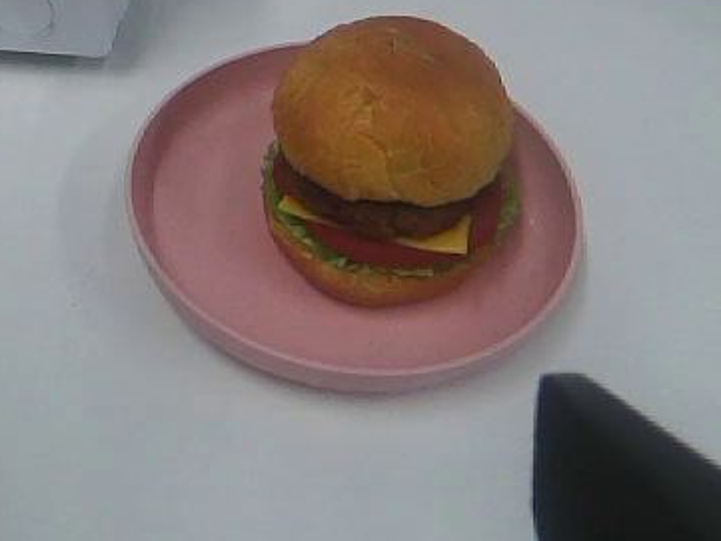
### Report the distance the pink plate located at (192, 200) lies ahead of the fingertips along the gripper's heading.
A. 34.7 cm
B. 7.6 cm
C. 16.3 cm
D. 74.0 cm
A

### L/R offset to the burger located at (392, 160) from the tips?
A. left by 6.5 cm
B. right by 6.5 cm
B

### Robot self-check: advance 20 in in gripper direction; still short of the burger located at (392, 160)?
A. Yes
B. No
B

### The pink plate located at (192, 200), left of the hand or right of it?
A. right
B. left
B

